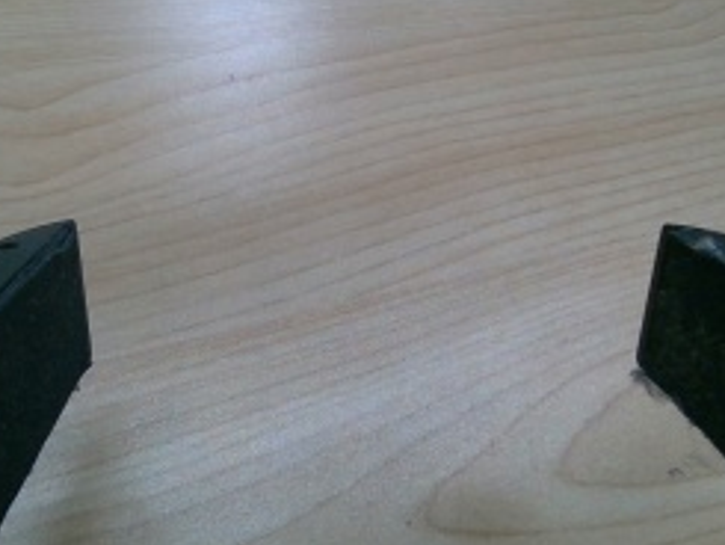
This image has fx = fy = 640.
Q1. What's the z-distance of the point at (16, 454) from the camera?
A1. 2.8 inches

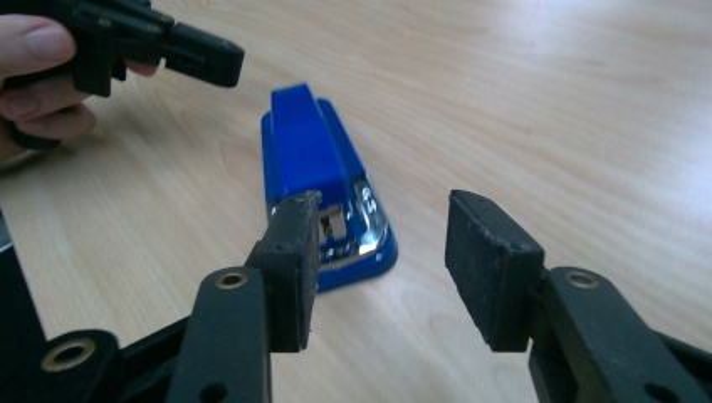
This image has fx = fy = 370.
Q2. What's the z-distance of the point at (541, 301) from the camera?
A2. 2.8 inches

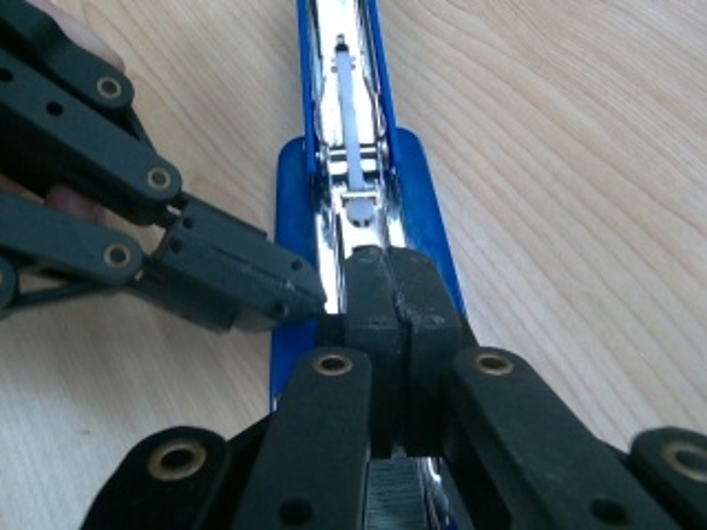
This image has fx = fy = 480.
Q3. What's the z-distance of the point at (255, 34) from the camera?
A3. 7.6 inches

